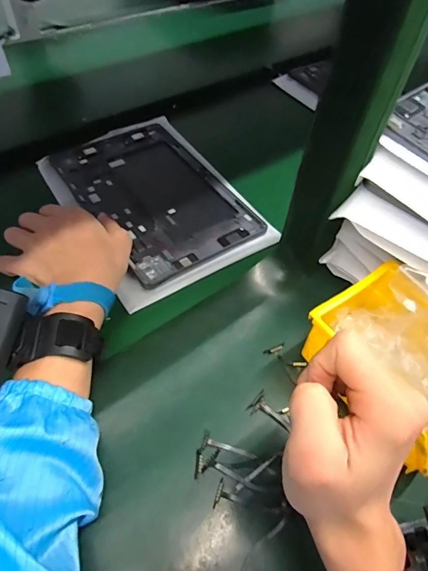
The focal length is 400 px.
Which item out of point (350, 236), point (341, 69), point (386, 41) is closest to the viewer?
point (386, 41)

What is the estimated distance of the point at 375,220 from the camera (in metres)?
0.336

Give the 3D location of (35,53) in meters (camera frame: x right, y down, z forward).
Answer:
(-0.341, -0.443, 0.767)

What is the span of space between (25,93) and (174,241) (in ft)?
1.535

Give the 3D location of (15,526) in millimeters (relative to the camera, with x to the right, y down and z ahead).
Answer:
(-109, 133, 218)

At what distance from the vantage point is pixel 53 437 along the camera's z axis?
0.250m

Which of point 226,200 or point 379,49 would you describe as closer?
point 379,49

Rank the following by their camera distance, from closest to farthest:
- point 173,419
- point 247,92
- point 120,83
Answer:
point 173,419
point 247,92
point 120,83

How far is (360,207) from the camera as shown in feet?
1.111

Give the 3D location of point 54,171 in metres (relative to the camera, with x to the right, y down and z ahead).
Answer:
(-0.202, -0.144, 0.505)

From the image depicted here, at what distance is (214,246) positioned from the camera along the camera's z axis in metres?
0.450

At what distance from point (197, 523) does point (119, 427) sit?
9.2 centimetres

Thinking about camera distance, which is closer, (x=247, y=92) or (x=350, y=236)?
(x=350, y=236)

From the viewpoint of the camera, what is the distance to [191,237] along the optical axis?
454 mm

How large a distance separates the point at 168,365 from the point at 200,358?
0.030m

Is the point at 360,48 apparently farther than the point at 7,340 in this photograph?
No

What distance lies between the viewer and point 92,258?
1.180ft

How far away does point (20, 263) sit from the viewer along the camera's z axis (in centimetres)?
37.7

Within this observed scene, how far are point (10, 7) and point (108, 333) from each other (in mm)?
660

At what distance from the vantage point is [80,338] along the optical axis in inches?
12.03

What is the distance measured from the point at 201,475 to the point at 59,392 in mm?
125

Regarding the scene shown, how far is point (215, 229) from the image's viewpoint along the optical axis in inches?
18.24

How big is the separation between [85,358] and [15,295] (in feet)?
0.227
